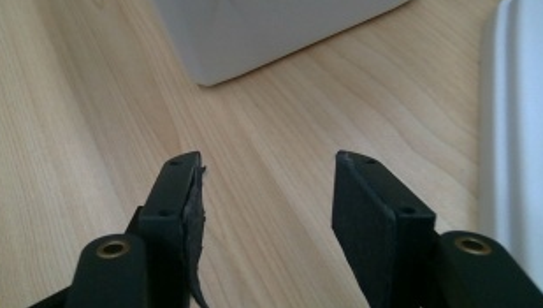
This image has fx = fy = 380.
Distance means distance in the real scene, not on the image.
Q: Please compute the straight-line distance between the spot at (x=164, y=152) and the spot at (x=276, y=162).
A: 2.4 inches
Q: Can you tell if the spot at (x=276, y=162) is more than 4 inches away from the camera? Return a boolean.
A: true
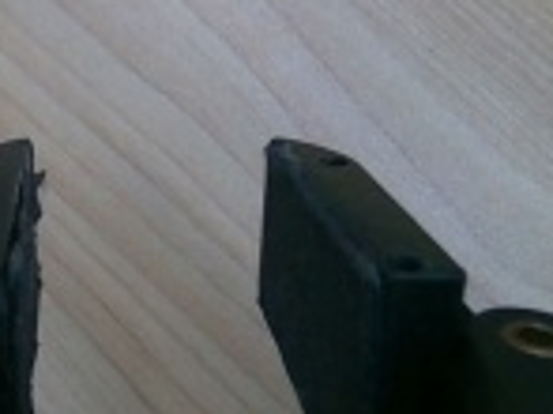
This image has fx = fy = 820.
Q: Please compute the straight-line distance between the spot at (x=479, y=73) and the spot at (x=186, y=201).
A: 2.5 inches
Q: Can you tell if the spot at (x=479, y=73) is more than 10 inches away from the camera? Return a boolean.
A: false
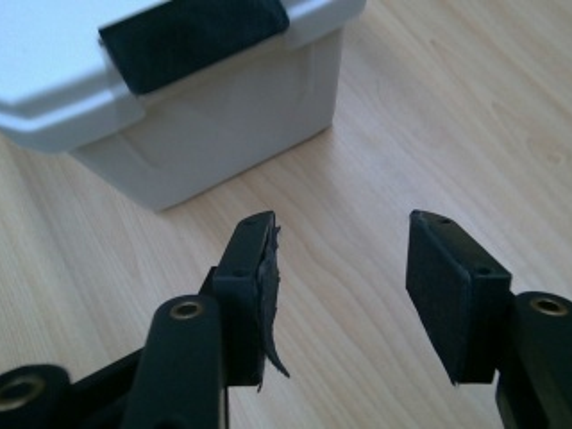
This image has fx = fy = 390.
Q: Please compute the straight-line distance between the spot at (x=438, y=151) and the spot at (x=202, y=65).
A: 7.8 inches
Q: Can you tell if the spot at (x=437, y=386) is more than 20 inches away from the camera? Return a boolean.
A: false
